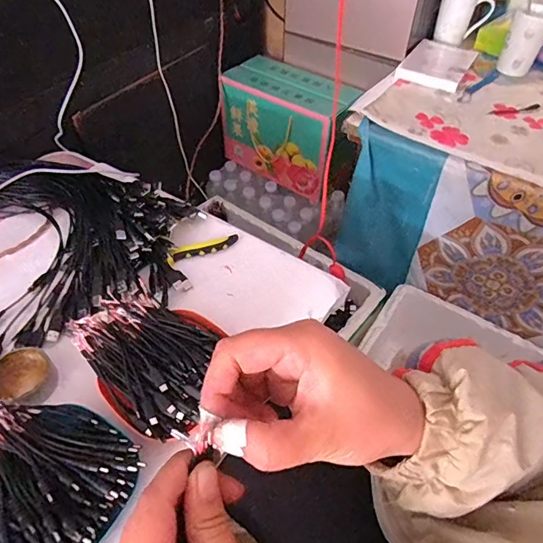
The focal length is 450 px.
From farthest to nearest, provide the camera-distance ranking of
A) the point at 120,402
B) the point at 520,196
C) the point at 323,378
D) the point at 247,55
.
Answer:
the point at 247,55, the point at 520,196, the point at 120,402, the point at 323,378

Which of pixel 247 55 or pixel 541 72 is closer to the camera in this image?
pixel 541 72

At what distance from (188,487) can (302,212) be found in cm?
94.1

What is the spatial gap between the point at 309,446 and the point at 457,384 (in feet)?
0.323

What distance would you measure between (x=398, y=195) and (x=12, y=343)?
2.229 feet

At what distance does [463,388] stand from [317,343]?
0.306 ft

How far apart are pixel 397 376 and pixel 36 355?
16.39 inches

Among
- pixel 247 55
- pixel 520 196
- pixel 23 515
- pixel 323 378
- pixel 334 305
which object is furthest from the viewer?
pixel 247 55

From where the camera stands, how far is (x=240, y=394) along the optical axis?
257mm

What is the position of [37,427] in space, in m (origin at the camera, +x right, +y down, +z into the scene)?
(-0.223, 0.148, 0.424)

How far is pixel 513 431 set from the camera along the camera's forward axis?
0.812ft

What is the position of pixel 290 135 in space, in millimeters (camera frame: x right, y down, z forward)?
(44, -323, 1054)

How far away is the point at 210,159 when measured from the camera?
1.218 metres

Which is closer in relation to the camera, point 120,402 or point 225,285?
point 120,402

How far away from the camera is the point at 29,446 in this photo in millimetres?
408

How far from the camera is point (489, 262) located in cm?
82.6

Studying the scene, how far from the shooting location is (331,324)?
972 millimetres

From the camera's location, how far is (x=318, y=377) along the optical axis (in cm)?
22.6

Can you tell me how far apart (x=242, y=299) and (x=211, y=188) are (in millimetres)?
697

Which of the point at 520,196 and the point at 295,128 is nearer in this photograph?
the point at 520,196

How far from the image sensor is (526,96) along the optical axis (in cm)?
87.0

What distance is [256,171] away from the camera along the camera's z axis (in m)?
1.186

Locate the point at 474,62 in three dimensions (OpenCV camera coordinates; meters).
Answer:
(0.433, -0.448, 0.952)
